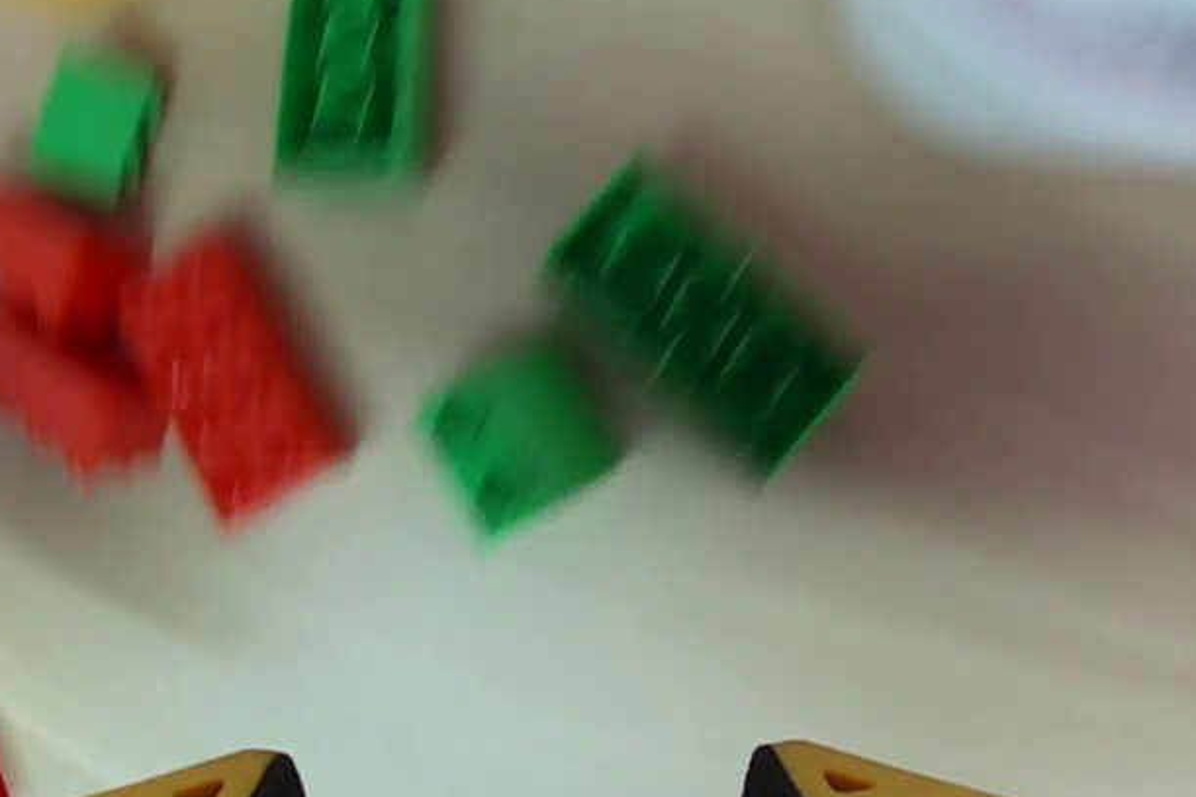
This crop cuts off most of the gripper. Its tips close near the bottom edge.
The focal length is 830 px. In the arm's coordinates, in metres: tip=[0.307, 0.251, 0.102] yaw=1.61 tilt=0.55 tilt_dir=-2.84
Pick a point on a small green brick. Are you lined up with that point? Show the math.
Small green brick: at (521, 433)
Where the gripper would land: (586, 620)
Offset right in the picture ≈ -0.010 m
Offset up in the picture ≈ 0.043 m
Picture right, in the arm's axes = (cos(yaw), sin(yaw)) = (cos(1.61), sin(1.61)) = (-0.039, 0.999)
Picture up, in the arm's axes = (-sin(yaw), cos(yaw)) = (-0.999, -0.039)
Move = offset right × picture right + offset up × picture up = -0.010 × (-0.039, 0.999) + 0.043 × (-0.999, -0.039) = (-0.043, -0.012) m
Goal = tip + move = (0.307, 0.251) + (-0.043, -0.012) = (0.264, 0.239) m
Length of the move = √((-0.043)² + (-0.012)²) = 0.045 m
Lined up (within 0.02 m)? 0.045 ≥ 0.02, so no
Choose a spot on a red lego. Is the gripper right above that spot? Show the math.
Red lego: at (210, 343)
Where the gripper would land: (586, 620)
Offset right in the picture ≈ -0.082 m
Offset up in the picture ≈ 0.063 m
Picture right, in the arm's axes = (cos(yaw), sin(yaw)) = (cos(1.61), sin(1.61)) = (-0.039, 0.999)
Picture up, in the arm's axes = (-sin(yaw), cos(yaw)) = (-0.999, -0.039)
Move = offset right × picture right + offset up × picture up = -0.082 × (-0.039, 0.999) + 0.063 × (-0.999, -0.039) = (-0.060, -0.084) m
Goal = tip + move = (0.307, 0.251) + (-0.060, -0.084) = (0.247, 0.167) m
Length of the move = √((-0.060)² + (-0.084)²) = 0.103 m
Lined up (within 0.02 m)? 0.103 ≥ 0.02, so no
